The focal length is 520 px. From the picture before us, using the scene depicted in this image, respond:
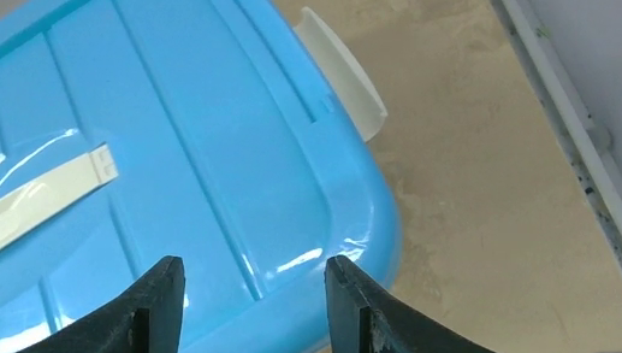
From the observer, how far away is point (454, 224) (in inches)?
14.51

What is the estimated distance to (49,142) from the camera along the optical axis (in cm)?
23.9

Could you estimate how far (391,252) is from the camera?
18.9 cm

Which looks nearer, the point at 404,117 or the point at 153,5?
the point at 153,5

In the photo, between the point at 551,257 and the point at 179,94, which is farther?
the point at 551,257

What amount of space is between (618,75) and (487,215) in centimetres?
12.9

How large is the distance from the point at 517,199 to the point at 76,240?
28.5 centimetres

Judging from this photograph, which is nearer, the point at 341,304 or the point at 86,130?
the point at 341,304

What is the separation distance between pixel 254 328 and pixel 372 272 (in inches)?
1.81

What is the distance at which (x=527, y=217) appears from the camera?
1.183ft

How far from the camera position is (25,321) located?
0.674 ft

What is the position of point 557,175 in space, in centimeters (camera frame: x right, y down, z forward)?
(16.5, 0.0, 36.8)

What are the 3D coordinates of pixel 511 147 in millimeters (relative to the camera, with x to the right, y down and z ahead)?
(140, -20, 382)

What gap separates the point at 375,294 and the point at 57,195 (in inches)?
6.84

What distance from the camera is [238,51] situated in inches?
9.25

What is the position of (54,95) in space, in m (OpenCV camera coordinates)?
(-0.128, -0.040, 0.250)

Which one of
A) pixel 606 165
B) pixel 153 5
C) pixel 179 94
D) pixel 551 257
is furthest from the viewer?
pixel 606 165

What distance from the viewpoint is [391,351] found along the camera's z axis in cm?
7.9

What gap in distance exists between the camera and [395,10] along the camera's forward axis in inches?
17.65

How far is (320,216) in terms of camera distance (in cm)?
19.4

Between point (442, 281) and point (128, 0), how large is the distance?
259mm

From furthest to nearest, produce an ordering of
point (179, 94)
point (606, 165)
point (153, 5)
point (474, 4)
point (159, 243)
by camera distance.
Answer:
1. point (474, 4)
2. point (606, 165)
3. point (153, 5)
4. point (179, 94)
5. point (159, 243)

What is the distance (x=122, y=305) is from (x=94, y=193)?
0.14m
